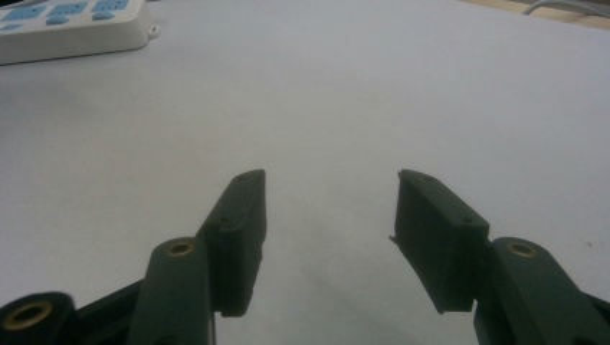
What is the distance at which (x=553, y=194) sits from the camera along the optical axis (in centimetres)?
17.6

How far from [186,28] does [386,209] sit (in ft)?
0.97

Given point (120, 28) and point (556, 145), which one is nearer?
point (556, 145)

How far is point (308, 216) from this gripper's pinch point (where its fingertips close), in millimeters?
62

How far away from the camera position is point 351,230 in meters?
0.16

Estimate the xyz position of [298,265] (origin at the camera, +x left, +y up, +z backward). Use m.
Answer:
(0.003, -0.045, -0.152)

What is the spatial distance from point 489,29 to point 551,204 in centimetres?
21.8

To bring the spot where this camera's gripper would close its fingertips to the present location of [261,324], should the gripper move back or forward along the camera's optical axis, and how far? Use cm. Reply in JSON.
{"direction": "forward", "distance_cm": 2.2}

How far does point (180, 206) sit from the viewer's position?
17.8 centimetres

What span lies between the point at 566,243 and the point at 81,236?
25.2 centimetres

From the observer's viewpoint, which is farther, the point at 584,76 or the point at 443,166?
the point at 584,76

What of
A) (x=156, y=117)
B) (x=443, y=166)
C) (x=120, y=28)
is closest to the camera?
(x=443, y=166)

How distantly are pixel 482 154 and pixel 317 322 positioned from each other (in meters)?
0.15

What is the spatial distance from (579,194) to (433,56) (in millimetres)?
161

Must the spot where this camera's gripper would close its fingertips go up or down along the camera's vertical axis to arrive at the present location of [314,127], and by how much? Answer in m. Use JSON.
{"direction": "up", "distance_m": 0.038}

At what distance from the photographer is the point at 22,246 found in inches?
6.47

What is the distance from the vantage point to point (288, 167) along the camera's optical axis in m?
0.20

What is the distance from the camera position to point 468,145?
0.668ft

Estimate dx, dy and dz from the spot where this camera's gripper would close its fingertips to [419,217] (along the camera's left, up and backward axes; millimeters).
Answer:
(-22, -6, 27)

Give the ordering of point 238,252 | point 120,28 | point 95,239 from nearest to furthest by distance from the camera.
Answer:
point 238,252 → point 95,239 → point 120,28

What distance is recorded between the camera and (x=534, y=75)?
255 millimetres

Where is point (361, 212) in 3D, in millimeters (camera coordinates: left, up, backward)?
(-31, -22, -172)

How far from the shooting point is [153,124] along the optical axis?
8.99 inches

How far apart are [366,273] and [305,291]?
0.098 feet

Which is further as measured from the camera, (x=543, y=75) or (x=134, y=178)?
(x=543, y=75)

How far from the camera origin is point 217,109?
237 millimetres

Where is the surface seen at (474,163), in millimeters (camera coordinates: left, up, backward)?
(-105, 6, -193)
